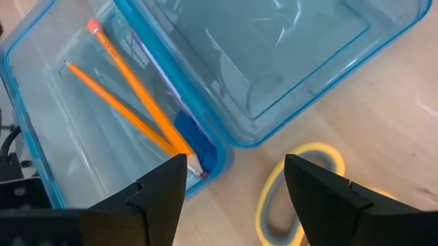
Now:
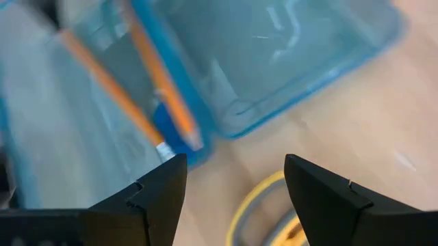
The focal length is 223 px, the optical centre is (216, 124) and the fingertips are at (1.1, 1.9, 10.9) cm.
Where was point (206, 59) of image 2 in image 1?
[213, 57]
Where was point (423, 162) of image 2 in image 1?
out of view
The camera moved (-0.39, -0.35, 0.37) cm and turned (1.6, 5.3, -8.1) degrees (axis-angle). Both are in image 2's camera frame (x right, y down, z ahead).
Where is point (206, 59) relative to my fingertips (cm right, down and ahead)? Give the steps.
Match in image 1: (213, 57)
Lens distortion: small
Corrected for the turn = (213, 57) rotated by (-1.6, -5.3, 8.1) degrees = (201, 62)
Parallax in x = 201 - 206 = -5 px, too small to triangulate
Estimated depth ~ 17.2 cm
Right of the camera = (x - centre x) * depth / focal length = (206 - 216) * 17.2 / 223 = -0.8 cm
Down from the camera = (y - centre y) * depth / focal length = (59 - 124) * 17.2 / 223 = -5.0 cm
From the fingertips = (right, down, depth) - fingertips = (-0.8, -5.0, 17.2) - (1.1, 1.9, 10.9) = (-1.9, -6.9, 6.3) cm
Is that point where the fingertips would close? no
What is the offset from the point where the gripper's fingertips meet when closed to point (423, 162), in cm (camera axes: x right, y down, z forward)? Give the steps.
Match in image 1: out of view, so can't triangulate
Estimated depth ~ 12.1 cm
Right of the camera ~ 11.4 cm
Down from the camera ~ 2.1 cm
From the fingertips = (right, down, depth) - fingertips = (11.4, 2.1, 12.1) - (1.1, 1.9, 10.9) = (10.3, 0.2, 1.2) cm
Is that point where the fingertips would close? no
